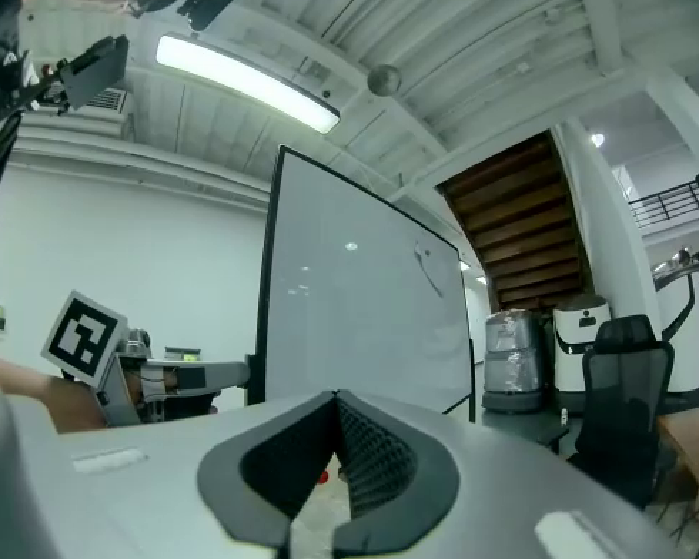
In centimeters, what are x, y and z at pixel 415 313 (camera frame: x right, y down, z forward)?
(25.6, 12.8, 81.1)

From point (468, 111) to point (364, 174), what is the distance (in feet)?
3.78

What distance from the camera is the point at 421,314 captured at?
838 mm

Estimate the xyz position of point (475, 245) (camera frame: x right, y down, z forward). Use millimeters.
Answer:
(1559, -419, 2470)

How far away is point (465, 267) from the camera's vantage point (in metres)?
3.93

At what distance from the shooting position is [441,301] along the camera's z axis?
3.275 ft

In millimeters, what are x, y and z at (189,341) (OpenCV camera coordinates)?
(-1353, 521, 1509)

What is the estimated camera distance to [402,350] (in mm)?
703

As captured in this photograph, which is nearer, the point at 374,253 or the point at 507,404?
the point at 374,253

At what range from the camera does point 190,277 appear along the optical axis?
5.450 feet

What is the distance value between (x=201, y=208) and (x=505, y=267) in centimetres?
359.8

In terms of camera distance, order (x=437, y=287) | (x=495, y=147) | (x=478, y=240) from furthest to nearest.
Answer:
(x=478, y=240)
(x=495, y=147)
(x=437, y=287)

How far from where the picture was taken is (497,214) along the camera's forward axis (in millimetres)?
2098

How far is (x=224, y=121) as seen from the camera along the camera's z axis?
142.6cm

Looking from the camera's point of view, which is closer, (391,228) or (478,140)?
(391,228)

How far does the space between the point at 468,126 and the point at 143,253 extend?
3028 millimetres

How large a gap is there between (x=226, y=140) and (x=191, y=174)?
44.1 centimetres

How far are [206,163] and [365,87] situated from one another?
139.8 centimetres

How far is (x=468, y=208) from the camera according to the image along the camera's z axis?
2.18 meters

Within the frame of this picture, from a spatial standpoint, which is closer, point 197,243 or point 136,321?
point 136,321

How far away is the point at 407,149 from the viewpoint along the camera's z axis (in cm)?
187.5

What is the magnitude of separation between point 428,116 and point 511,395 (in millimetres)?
2674

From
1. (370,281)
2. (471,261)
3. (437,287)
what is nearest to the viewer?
(370,281)
